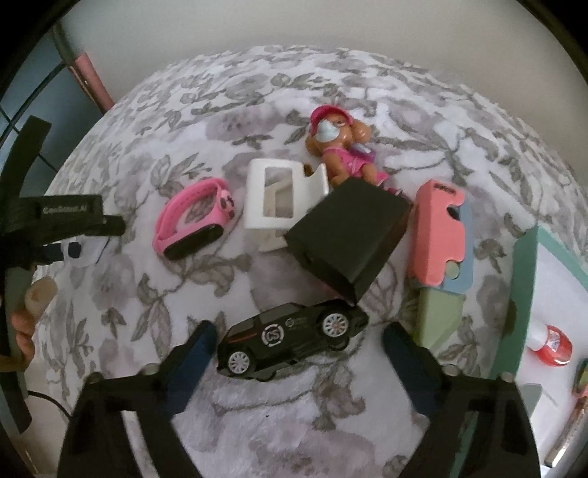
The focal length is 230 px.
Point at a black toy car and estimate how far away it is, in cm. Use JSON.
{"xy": [292, 340], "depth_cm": 9.0}
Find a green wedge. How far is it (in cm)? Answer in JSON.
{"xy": [437, 316], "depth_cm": 9.9}
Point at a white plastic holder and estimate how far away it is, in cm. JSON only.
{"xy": [276, 195], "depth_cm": 12.4}
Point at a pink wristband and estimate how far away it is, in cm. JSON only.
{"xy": [191, 217], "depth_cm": 15.6}
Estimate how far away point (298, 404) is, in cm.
10.4
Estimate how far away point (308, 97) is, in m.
0.181
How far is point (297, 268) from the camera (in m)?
0.132
